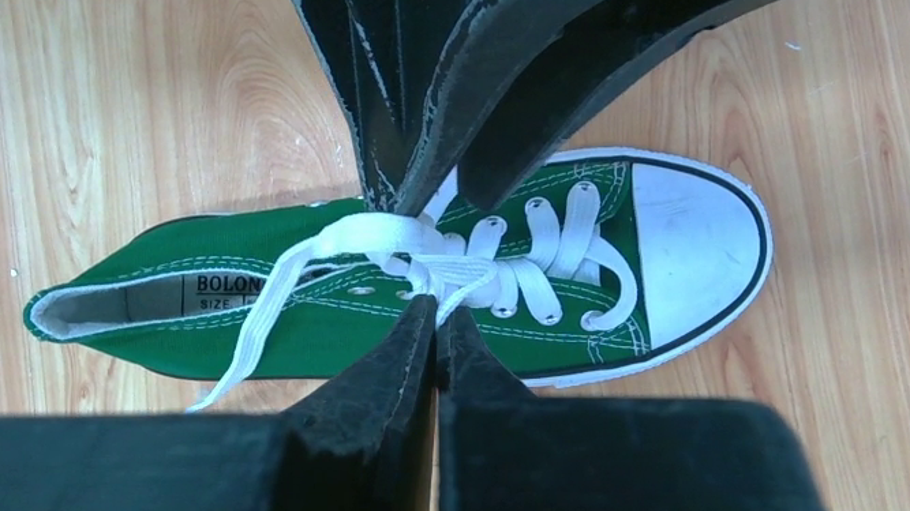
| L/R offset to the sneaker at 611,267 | 0.058 m to the right. |
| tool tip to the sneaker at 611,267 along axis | 0.044 m. |
